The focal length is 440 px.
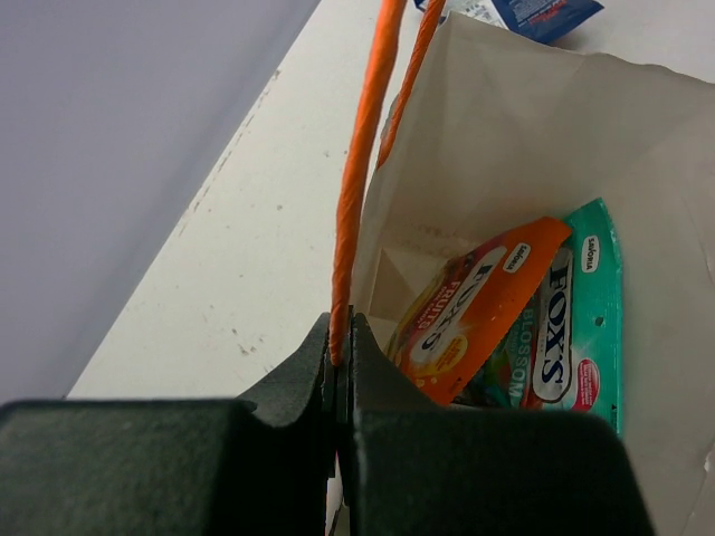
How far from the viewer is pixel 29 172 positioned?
50.4cm

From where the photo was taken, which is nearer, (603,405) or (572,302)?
(603,405)

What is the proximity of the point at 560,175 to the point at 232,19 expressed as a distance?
1.886 ft

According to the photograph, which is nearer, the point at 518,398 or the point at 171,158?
the point at 518,398

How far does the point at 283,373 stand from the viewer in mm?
96

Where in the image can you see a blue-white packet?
(542,13)

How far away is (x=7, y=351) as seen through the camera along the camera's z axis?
0.558 m

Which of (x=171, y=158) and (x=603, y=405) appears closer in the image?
(x=603, y=405)

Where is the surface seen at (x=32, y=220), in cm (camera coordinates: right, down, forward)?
(-40.4, -6.2, 52.4)

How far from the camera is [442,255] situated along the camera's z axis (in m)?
0.377

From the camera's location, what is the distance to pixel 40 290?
0.560m

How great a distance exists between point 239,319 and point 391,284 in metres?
0.222

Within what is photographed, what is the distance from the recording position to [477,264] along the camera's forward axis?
0.973 ft

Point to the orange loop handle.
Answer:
(363,168)

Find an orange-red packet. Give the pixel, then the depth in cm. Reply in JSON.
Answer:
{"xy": [486, 302], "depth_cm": 25.7}

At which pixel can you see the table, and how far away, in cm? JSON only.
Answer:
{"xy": [246, 257], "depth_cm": 54.8}

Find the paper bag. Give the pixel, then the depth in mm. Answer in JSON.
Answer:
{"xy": [525, 123], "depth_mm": 201}

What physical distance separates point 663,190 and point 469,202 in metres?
0.106

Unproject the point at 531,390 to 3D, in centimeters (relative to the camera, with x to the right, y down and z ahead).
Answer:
(10.1, 7.2, 26.4)

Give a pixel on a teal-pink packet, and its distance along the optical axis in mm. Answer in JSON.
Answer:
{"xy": [581, 324], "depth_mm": 248}

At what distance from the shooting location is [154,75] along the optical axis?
0.567 meters

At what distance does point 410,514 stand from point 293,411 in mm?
47

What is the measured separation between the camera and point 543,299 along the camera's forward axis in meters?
0.280
